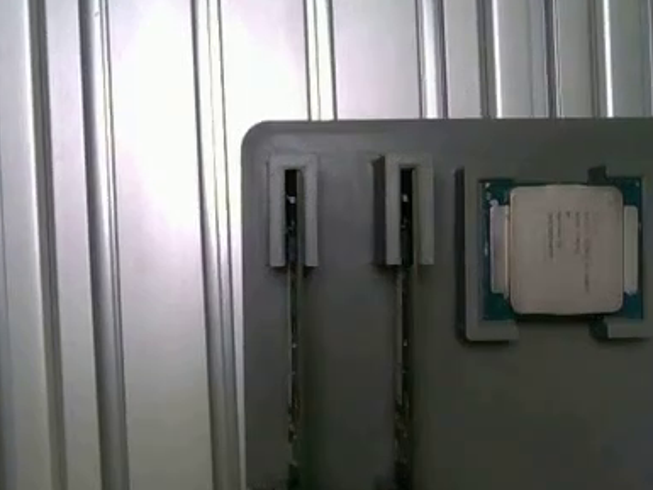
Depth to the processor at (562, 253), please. 9 inches
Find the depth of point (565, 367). 9 inches
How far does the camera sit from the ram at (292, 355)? 9 inches
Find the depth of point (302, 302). 9 inches
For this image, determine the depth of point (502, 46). 10 inches
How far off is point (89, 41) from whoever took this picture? 9 inches
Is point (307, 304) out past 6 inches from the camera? Yes
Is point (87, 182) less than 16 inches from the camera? Yes
